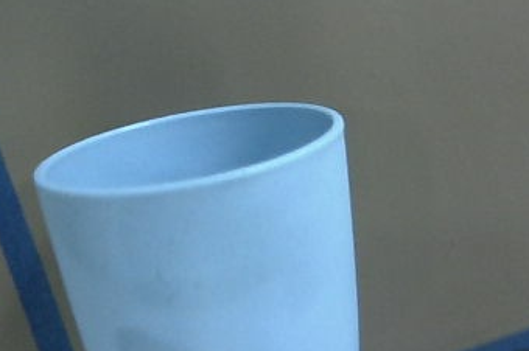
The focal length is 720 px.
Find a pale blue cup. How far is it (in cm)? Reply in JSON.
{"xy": [201, 224], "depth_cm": 14.6}
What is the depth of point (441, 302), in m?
0.23
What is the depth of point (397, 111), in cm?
22.8
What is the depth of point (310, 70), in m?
0.23
